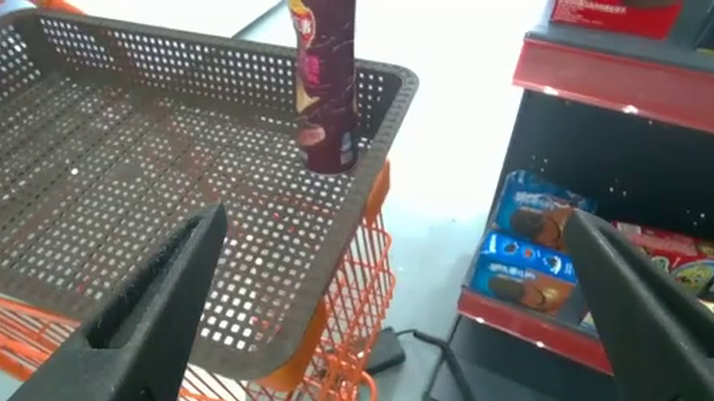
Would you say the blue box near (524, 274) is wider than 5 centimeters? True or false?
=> True
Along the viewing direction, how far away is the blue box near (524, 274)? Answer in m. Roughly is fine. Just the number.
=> 0.68
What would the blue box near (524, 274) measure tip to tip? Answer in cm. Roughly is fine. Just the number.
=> 14
